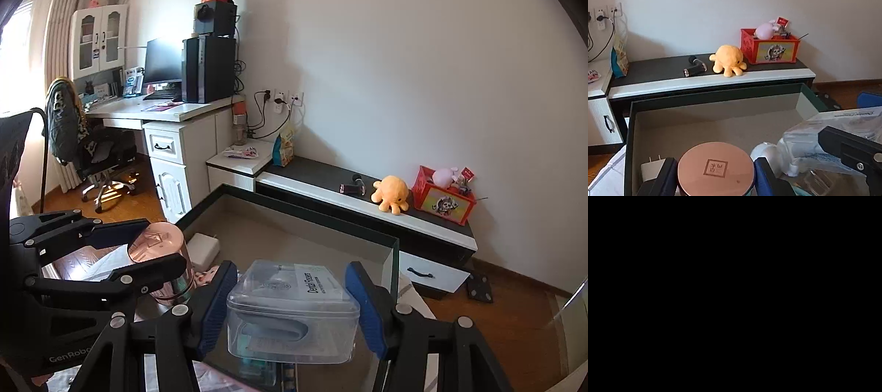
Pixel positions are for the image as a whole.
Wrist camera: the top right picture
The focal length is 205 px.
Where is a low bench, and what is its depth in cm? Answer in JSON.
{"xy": [711, 78], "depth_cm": 104.7}
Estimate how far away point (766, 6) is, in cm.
119.1
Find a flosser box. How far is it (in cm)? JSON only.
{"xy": [834, 119], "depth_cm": 14.1}
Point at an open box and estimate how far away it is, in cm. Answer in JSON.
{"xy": [719, 99], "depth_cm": 30.7}
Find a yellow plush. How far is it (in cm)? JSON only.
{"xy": [731, 59], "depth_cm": 104.3}
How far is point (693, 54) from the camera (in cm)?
124.5
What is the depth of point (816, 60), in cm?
155.7
